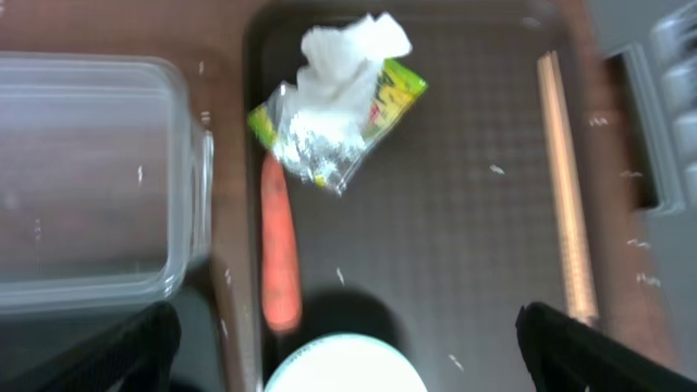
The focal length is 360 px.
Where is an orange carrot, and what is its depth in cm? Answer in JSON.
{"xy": [277, 256], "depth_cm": 26.6}
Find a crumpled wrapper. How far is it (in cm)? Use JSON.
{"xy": [339, 120], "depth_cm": 28.0}
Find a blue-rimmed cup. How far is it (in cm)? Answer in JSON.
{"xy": [343, 369], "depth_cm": 25.4}
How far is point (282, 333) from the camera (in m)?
0.283
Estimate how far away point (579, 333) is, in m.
0.075
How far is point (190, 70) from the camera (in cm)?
29.8
